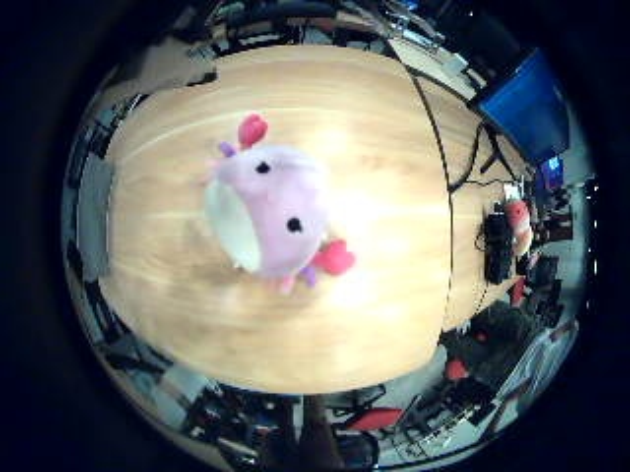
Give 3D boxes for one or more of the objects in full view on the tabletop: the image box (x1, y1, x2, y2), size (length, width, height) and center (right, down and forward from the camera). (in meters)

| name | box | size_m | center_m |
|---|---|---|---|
| pink axolotl plush toy | [205, 114, 327, 293] | [0.159, 0.102, 0.091] | [-0.039, -0.034, 0.136] |

